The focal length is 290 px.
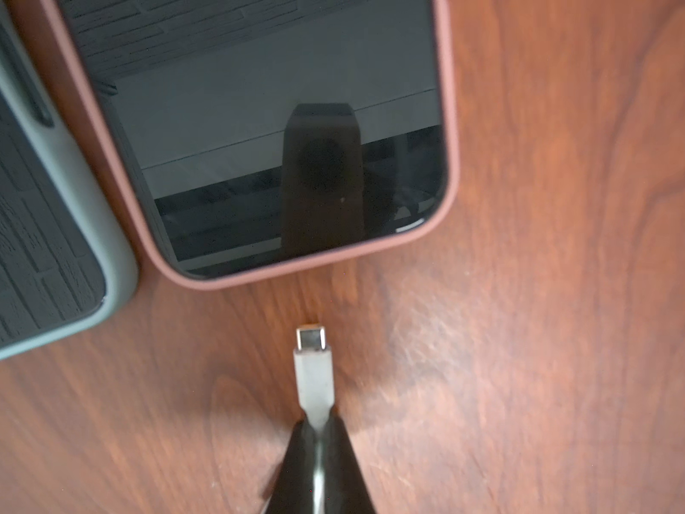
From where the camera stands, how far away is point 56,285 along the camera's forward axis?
0.231 feet

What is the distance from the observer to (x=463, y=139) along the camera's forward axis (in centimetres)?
7.6

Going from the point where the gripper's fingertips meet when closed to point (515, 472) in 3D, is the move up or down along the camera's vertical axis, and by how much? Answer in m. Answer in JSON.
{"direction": "down", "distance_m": 0.022}

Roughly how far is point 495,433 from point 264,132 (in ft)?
0.385

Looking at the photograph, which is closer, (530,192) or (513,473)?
(530,192)

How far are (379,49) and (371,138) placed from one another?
0.017 metres

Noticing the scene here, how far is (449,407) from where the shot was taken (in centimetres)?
9.9

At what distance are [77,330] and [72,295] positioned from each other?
0.011 metres

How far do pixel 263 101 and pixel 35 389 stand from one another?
11.1 cm

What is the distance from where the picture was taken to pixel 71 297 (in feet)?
0.236

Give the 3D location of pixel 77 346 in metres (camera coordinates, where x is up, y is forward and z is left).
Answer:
(-0.026, 0.082, 0.082)

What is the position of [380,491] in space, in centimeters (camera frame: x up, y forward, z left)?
(-8.2, 10.7, -1.4)

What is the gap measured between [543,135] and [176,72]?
9.0cm

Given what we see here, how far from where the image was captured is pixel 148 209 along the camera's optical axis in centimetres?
7.1

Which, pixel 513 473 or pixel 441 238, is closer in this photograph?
pixel 441 238

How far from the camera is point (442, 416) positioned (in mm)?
100

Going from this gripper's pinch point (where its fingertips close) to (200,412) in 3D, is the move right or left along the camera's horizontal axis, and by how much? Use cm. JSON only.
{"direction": "left", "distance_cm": 4.1}

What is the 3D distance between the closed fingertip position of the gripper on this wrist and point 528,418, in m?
0.071

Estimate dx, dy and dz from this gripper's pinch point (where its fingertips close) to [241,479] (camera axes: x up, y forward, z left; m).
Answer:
(-0.024, 0.007, 0.030)

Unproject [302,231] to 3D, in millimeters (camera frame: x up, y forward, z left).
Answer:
(6, 76, 11)

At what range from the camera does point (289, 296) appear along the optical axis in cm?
8.4

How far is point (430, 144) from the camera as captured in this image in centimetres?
7.4

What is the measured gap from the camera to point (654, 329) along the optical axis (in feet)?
0.318

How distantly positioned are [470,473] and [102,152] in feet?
0.498

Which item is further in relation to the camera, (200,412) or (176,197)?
(200,412)
